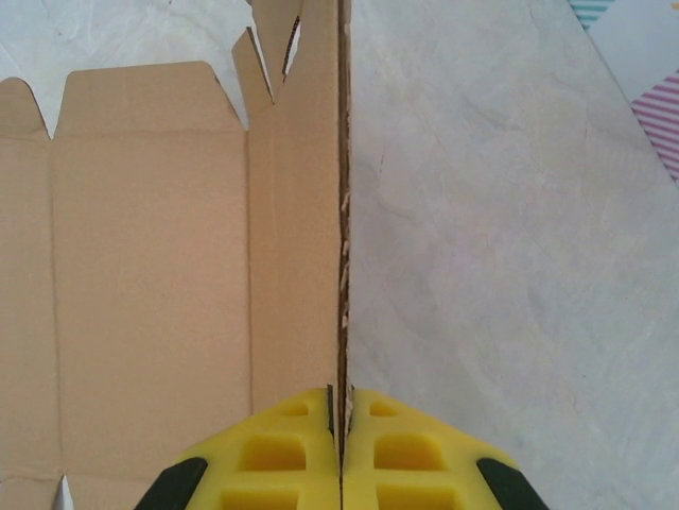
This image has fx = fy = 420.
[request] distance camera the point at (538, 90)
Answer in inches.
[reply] 16.1 in
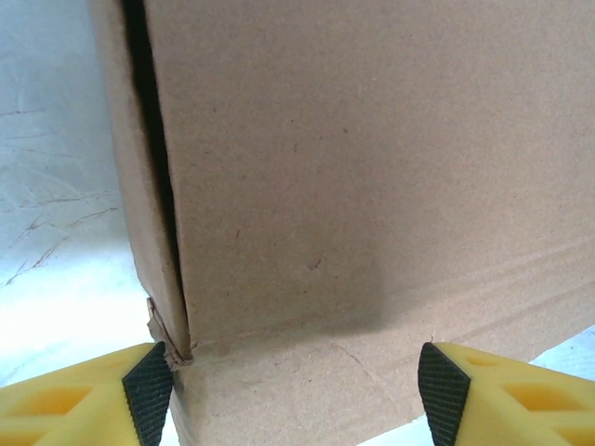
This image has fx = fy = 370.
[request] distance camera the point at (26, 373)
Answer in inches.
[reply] 4.6 in
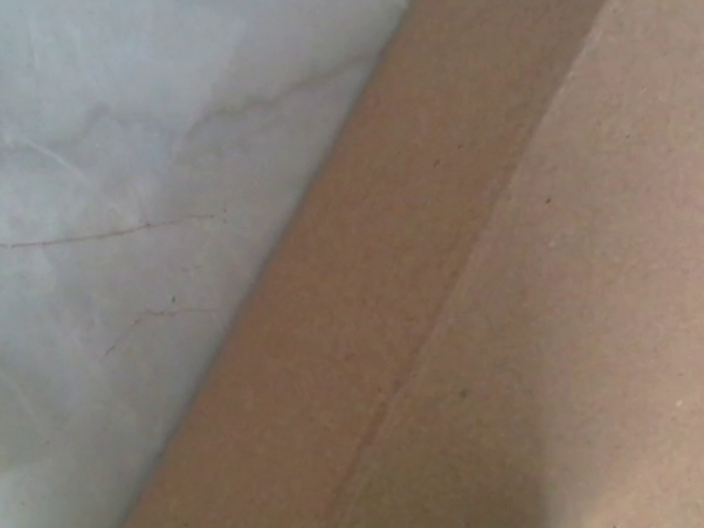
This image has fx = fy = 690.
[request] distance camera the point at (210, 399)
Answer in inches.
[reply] 4.5 in
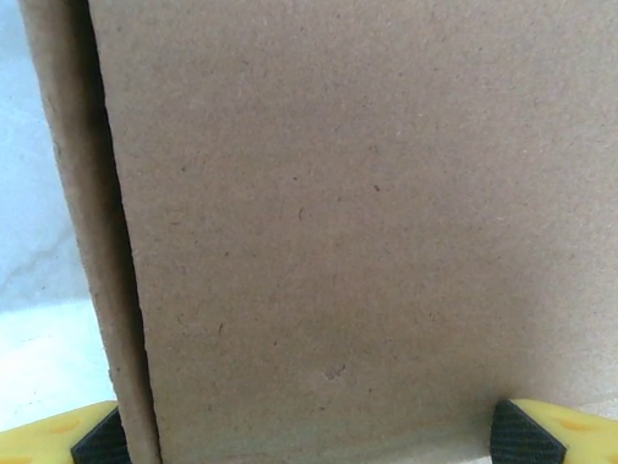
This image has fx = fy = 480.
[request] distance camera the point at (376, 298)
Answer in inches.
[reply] 3.1 in
